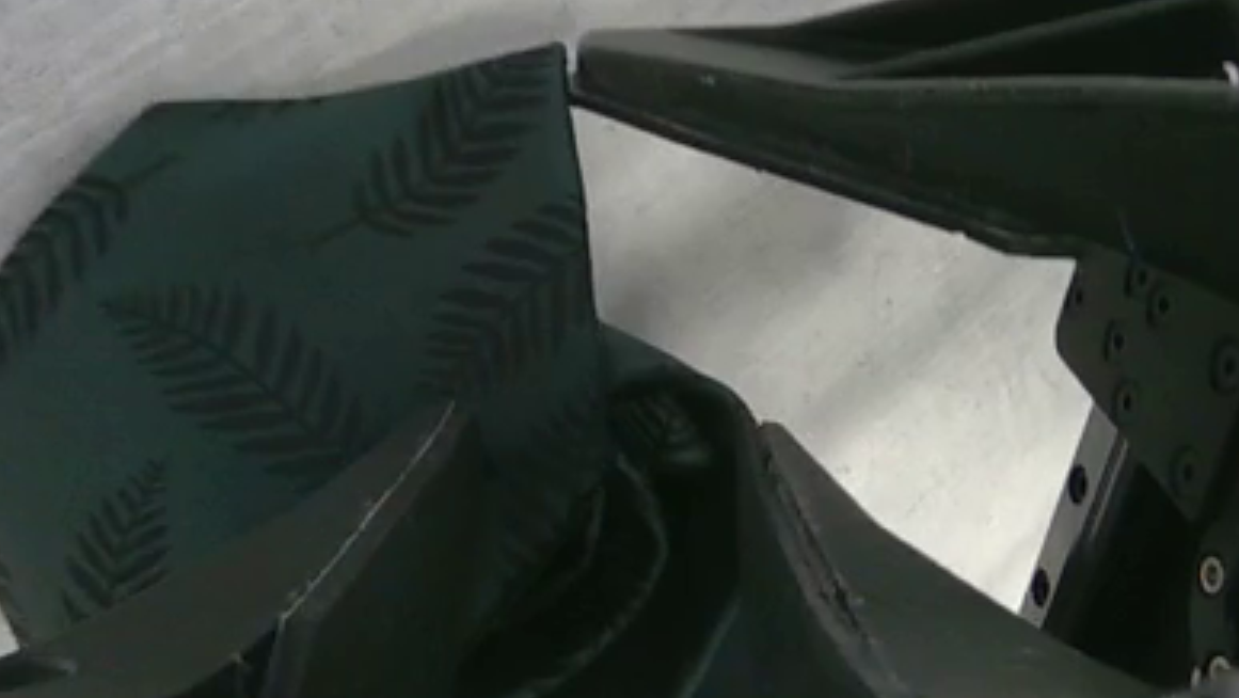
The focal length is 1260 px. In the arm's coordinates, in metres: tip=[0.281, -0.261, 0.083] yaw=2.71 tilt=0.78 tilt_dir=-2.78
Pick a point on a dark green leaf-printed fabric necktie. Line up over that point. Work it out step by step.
Dark green leaf-printed fabric necktie: at (264, 276)
Spot straight below the gripper: (547, 403)
Error right in the image ≈ -0.026 m
Error up in the image ≈ 0.013 m
Image right, in the arm's axes = (cos(yaw), sin(yaw)) = (cos(2.71), sin(2.71)) = (-0.908, 0.418)
Image up, in the arm's axes = (-sin(yaw), cos(yaw)) = (-0.418, -0.908)
Move = error right × image right + error up × image up = -0.026 × (-0.908, 0.418) + 0.013 × (-0.418, -0.908) = (0.018, -0.023) m
New position = tip + move = (0.281, -0.261) + (0.018, -0.023) = (0.299, -0.284) m
Distance to move = √(0.018² + (-0.023)²) = 0.029 m
Lined up before moving (within 0.02 m)? 0.029 ≥ 0.02, so no
